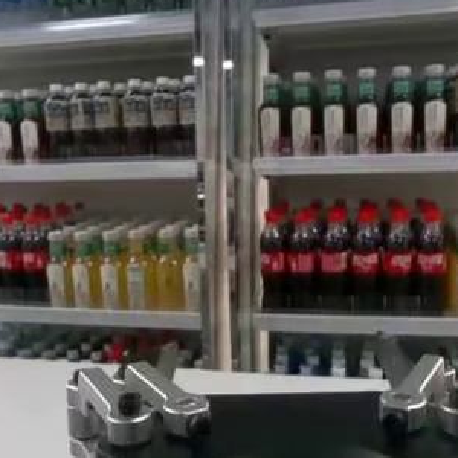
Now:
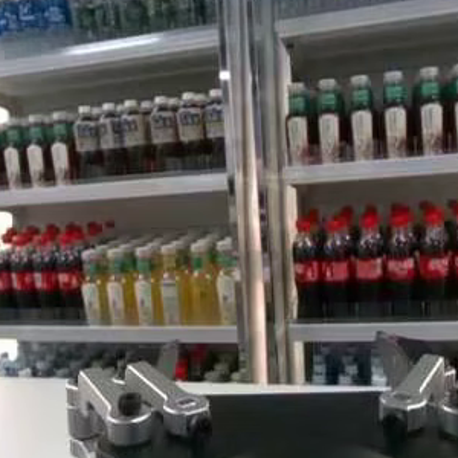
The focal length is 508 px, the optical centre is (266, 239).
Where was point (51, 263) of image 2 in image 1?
[16, 242]
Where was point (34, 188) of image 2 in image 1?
[1, 165]
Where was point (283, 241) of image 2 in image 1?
[252, 231]
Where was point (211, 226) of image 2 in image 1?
[180, 213]
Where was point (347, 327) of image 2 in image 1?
[311, 318]
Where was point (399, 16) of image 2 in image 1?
[375, 13]
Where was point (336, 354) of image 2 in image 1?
[299, 345]
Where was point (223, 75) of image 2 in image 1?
[197, 61]
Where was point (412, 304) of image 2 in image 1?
[374, 298]
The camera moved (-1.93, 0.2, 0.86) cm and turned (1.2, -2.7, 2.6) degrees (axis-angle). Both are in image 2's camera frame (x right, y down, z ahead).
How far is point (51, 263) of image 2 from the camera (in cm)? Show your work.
Same point in image 1: (16, 242)
Lens distortion: small
Corrected for the turn = (16, 242) rotated by (-1.2, 2.7, -2.6) degrees = (46, 263)
Disparity in x = 46 - 51 = -5 px, too small to triangulate
Depth by eye ≈ 130.8 cm
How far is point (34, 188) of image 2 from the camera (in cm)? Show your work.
Same point in image 1: (1, 165)
Lens distortion: small
Corrected for the turn = (1, 165) rotated by (-1.2, 2.7, -2.6) degrees = (29, 189)
Disparity in x = 29 - 34 = -5 px, too small to triangulate
Depth by eye ≈ 129.1 cm
